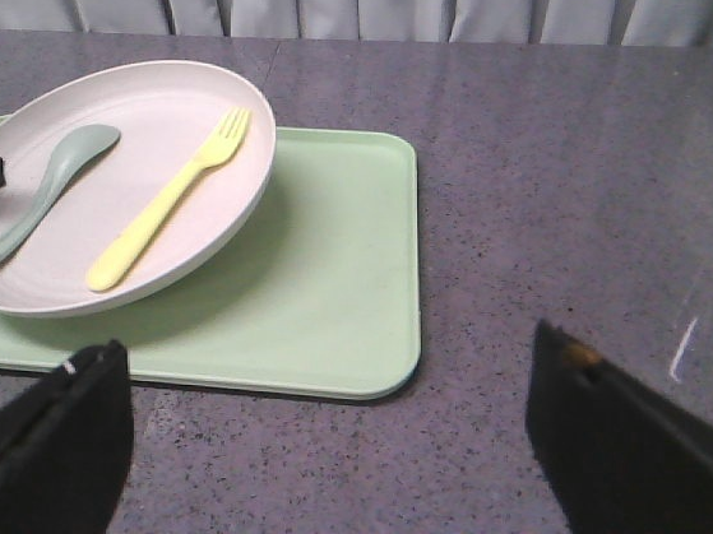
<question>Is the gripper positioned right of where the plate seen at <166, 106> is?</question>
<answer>Yep.</answer>
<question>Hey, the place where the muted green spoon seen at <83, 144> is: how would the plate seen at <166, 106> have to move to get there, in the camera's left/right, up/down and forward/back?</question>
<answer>Left by 6.0 cm, then down by 3.2 cm, then back by 1.5 cm.</answer>
